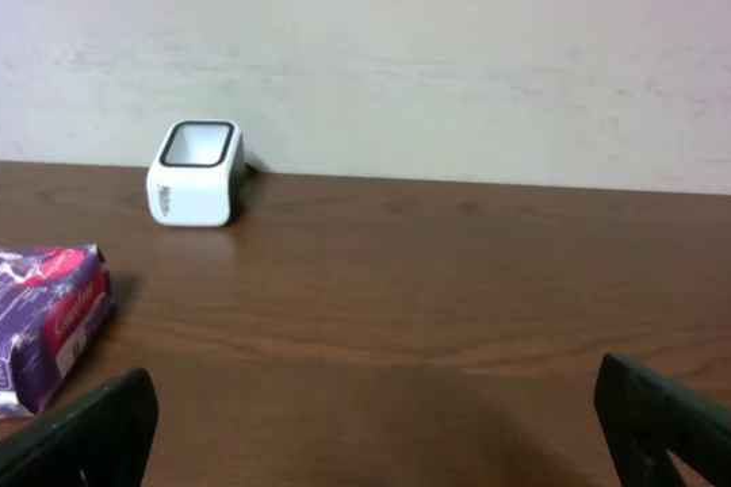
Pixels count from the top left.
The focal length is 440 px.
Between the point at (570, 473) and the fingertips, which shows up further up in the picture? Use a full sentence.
In the picture, the fingertips appear further up.
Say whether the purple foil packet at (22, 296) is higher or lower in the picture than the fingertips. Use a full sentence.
The purple foil packet at (22, 296) is higher in the picture.
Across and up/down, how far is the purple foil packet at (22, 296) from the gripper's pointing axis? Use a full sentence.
The gripper should go 9.0 inches to the left and 3.2 inches down.
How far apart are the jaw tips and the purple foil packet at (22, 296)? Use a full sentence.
Right now, the purple foil packet at (22, 296) is 11.8 inches from the gripper tips.
